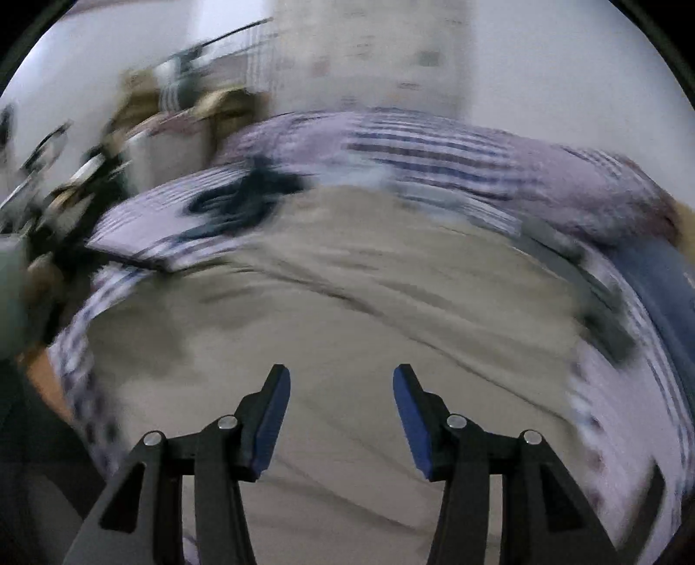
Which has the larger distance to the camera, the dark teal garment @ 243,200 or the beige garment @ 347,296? The dark teal garment.
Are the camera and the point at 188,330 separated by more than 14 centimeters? Yes.
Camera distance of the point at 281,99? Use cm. 122.1 centimeters.
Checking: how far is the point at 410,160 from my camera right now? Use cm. 73.7 centimeters.
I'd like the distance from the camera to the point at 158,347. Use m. 0.222 meters.
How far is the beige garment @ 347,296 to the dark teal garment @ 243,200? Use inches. 13.4 inches.
